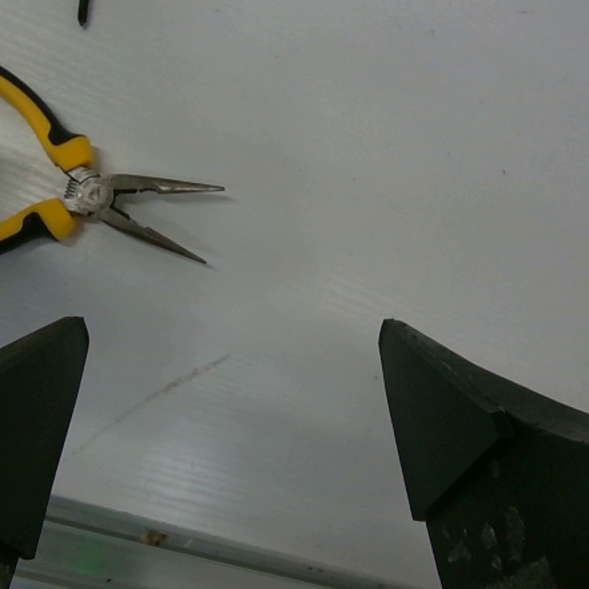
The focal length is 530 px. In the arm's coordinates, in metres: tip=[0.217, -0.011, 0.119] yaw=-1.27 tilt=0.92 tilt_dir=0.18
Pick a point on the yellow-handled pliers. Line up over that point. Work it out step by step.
Yellow-handled pliers: pixel (92, 191)
Spot straight below the gripper: (204, 311)
Error right in the image ≈ -0.051 m
Error up in the image ≈ 0.055 m
Image right, in the arm's axes = (cos(yaw), sin(yaw)) = (cos(-1.27), sin(-1.27)) = (0.296, -0.955)
Image up, in the arm's axes = (-sin(yaw), cos(yaw)) = (0.955, 0.296)
Move = error right · image right + error up · image up = -0.051 · (0.296, -0.955) + 0.055 · (0.955, 0.296) = (0.037, 0.065) m
Target = tip + move = (0.217, -0.011) + (0.037, 0.065) = (0.254, 0.054) m
Distance to move = √(0.037² + 0.065²) = 0.075 m
Lined up to begin with (within 0.02 m)? 0.075 ≥ 0.02, so no
